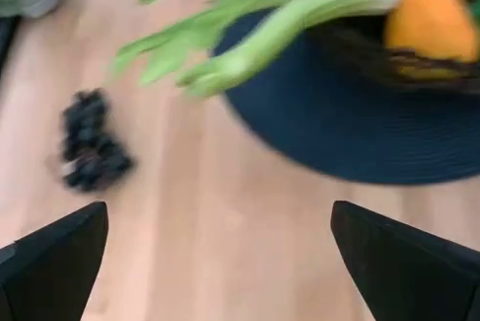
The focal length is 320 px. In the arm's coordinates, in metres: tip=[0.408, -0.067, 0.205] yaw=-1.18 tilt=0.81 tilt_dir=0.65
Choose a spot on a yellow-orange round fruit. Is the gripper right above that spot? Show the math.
Yellow-orange round fruit: pixel (432, 27)
Spot straight below the gripper: (270, 270)
Error right in the image ≈ 0.145 m
Error up in the image ≈ 0.162 m
Image right, in the arm's axes = (cos(yaw), sin(yaw)) = (cos(-1.18), sin(-1.18)) = (0.381, -0.925)
Image up, in the arm's axes = (-sin(yaw), cos(yaw)) = (0.925, 0.381)
Move = error right × image right + error up × image up = 0.145 × (0.381, -0.925) + 0.162 × (0.925, 0.381) = (0.205, -0.072) m
New position = tip + move = (0.408, -0.067) + (0.205, -0.072) = (0.613, -0.139) m
Length of the move = √(0.205² + (-0.072)²) = 0.217 m
Lined up (within 0.02 m)? 0.217 ≥ 0.02, so no
